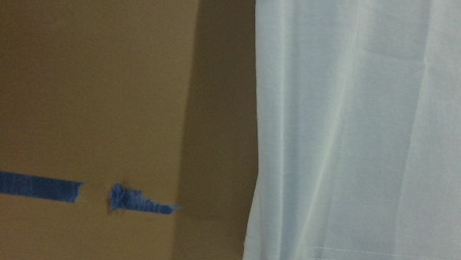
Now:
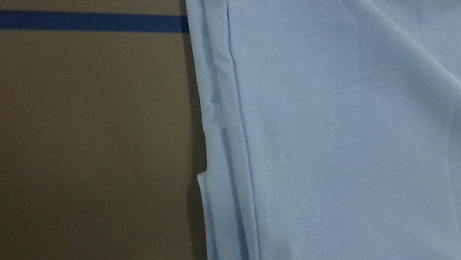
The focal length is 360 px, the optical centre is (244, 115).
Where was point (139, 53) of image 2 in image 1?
out of view
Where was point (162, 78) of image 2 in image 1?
out of view
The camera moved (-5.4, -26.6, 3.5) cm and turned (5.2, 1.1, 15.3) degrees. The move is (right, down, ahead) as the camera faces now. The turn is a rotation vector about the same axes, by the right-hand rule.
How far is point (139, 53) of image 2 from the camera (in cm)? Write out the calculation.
In image 1: out of view, so can't triangulate
Depth ≈ 19.1 cm
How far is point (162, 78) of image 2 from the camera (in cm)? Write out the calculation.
In image 1: out of view, so can't triangulate
Depth ≈ 19.3 cm
